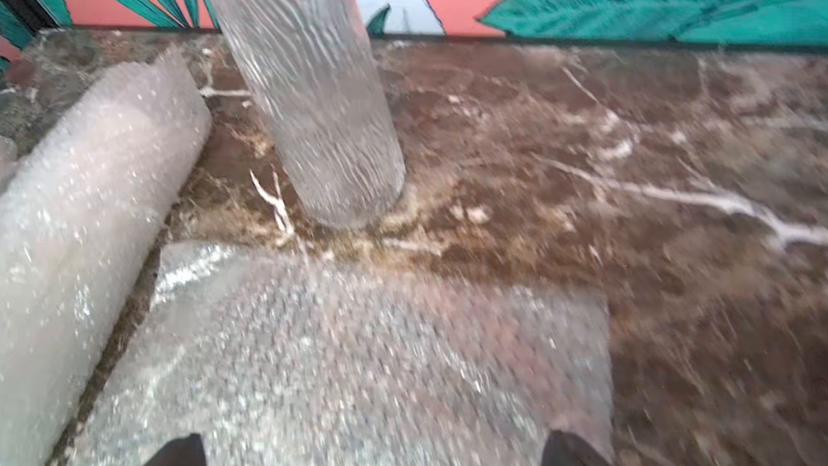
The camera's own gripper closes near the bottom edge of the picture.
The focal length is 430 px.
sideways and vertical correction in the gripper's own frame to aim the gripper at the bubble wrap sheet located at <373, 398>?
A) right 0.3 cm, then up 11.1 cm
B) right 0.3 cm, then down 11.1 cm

B)

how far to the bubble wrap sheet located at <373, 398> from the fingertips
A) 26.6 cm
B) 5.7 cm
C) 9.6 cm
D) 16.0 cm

D)

